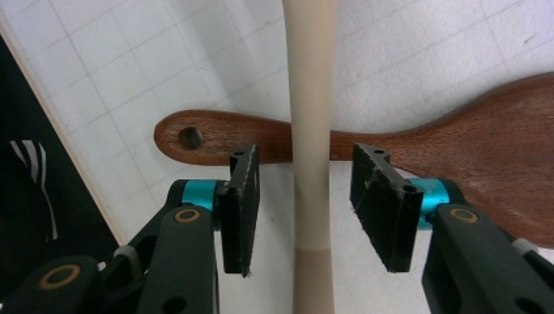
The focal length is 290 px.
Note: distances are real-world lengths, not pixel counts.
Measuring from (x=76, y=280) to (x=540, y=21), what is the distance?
0.576 feet

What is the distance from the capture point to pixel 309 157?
85mm

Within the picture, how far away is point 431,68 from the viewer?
121 millimetres

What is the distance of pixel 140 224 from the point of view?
140 millimetres

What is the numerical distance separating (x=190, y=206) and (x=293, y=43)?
0.049m

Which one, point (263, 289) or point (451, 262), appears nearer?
point (451, 262)

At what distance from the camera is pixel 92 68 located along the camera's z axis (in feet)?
0.433

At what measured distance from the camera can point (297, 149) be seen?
8.6cm

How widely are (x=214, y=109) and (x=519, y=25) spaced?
0.133m

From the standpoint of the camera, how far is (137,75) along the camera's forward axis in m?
0.131

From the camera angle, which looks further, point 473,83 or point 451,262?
point 473,83

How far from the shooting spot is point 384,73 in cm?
12.3

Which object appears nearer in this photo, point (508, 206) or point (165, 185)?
point (508, 206)

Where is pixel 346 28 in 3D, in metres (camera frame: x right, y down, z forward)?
(0.030, -0.055, 0.122)

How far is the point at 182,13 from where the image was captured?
0.413 feet

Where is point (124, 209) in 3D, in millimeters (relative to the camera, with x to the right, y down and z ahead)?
(-75, 27, 140)

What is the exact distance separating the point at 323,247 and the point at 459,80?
9.2cm
